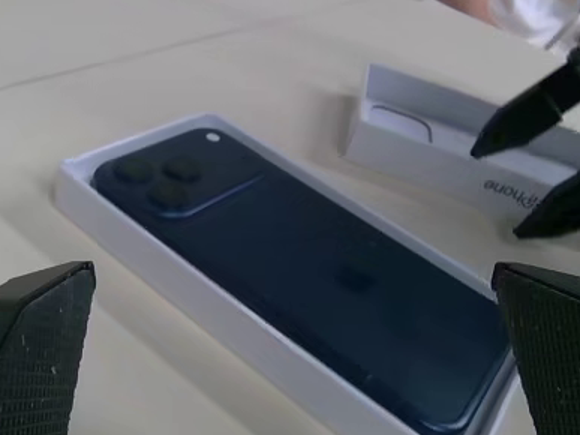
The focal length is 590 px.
Which of the spot at (472, 182) or the spot at (170, 302) is the shorter distance from the camera? Reply in plain English.
Answer: In the depth comparison of the spot at (472, 182) and the spot at (170, 302), the closer one is the spot at (170, 302).
Compute the depth of the spot at (450, 209) in camera coordinates. Report lengths in m. Reply in plain English.
Answer: The distance from the camera to the spot at (450, 209) is 0.321 m.
Measure how far the spot at (450, 209) and the spot at (198, 189) are from each other. Report lengths in m. Reply in plain English.
Answer: The vector from the spot at (450, 209) to the spot at (198, 189) has a length of 0.151 m.
